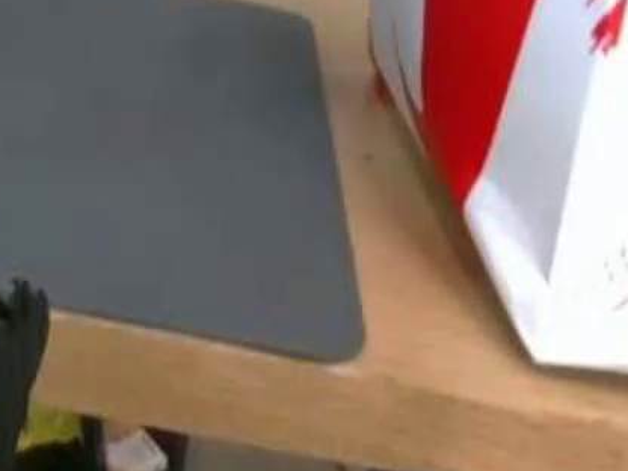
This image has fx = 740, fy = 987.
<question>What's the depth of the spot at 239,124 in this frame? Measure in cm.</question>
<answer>33.9 cm.</answer>
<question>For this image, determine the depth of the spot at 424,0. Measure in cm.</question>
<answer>26.4 cm.</answer>
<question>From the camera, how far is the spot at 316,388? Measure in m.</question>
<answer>0.193 m.</answer>
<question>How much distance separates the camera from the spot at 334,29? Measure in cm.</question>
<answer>56.2 cm.</answer>
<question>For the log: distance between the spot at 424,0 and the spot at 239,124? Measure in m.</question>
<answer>0.108 m.</answer>
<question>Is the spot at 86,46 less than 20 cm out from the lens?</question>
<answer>No.</answer>
